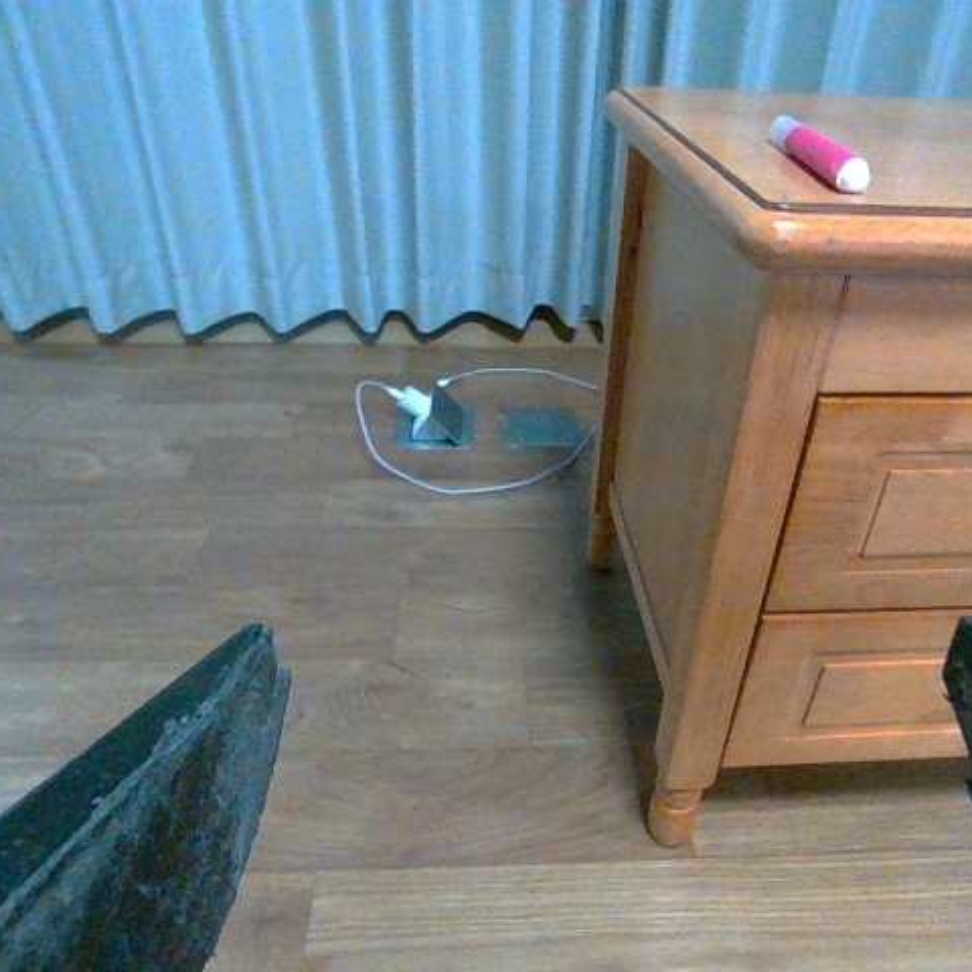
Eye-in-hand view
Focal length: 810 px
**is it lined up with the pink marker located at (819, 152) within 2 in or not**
no

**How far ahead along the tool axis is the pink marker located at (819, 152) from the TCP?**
approximately 35.9 cm

